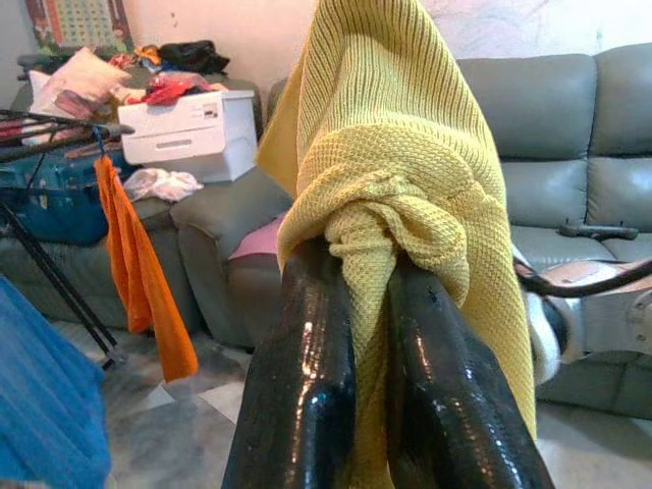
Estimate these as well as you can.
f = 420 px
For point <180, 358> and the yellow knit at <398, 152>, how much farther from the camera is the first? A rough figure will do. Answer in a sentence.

Seen from the camera, point <180, 358> lies further off than the yellow knit at <398, 152> by about 93 centimeters.

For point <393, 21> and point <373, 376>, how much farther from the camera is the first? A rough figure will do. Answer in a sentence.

Seen from the camera, point <393, 21> lies further off than point <373, 376> by about 3 centimeters.

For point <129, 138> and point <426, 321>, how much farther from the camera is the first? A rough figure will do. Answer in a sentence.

Seen from the camera, point <129, 138> lies further off than point <426, 321> by about 125 centimeters.

